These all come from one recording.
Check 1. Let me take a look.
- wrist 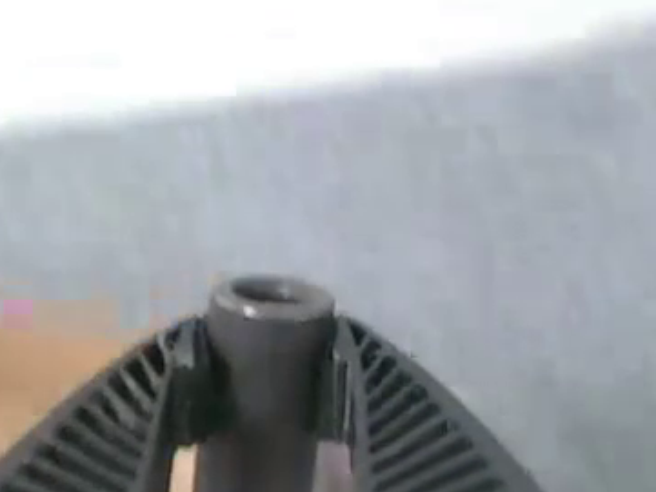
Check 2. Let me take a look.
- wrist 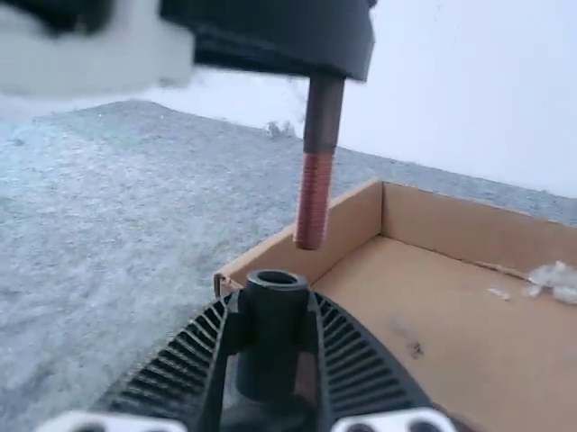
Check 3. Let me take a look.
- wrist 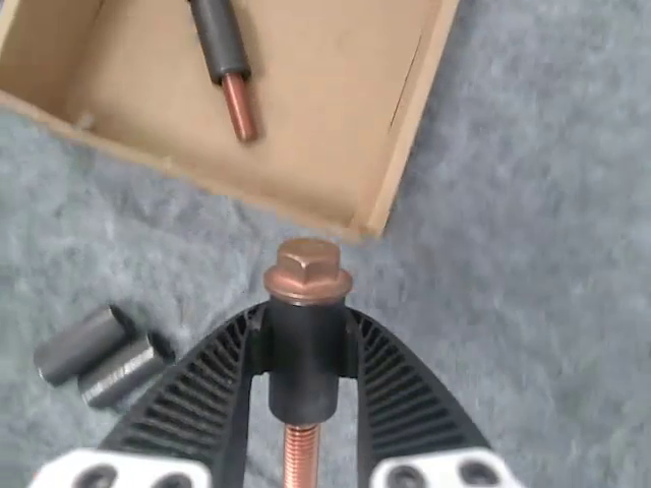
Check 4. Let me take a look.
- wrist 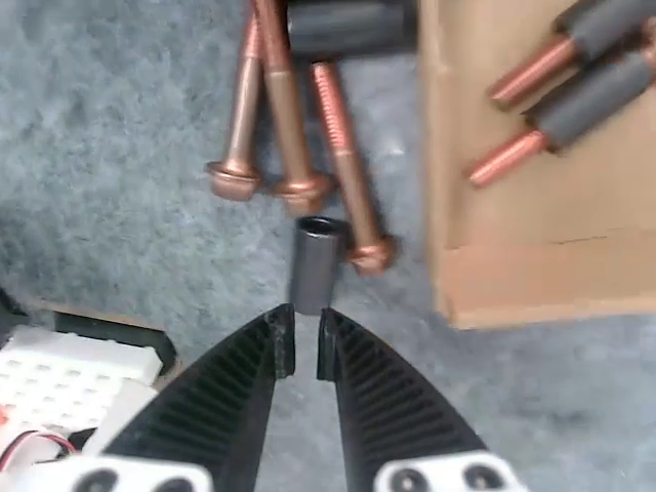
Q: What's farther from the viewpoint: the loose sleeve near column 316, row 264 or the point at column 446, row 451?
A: Out of the loose sleeve near column 316, row 264 and the point at column 446, row 451, the one further from the camera is the loose sleeve near column 316, row 264.
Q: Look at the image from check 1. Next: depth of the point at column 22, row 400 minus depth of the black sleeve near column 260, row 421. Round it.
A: Measured from the camera, the point at column 22, row 400 sits behind the black sleeve near column 260, row 421 by 22 cm.
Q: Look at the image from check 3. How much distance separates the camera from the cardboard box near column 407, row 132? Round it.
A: From the lens, the cardboard box near column 407, row 132 is about 20 cm away.
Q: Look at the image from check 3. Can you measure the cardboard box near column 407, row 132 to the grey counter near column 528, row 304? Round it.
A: The estimated distance from the grey counter near column 528, row 304 to the cardboard box near column 407, row 132 is 11 cm.
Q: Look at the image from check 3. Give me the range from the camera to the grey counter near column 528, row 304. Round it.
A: The grey counter near column 528, row 304 has a depth from the camera of 23 cm.
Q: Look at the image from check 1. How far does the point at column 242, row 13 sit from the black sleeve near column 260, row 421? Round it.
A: Measured point to point, the black sleeve near column 260, row 421 and the point at column 242, row 13 are 35 cm apart.
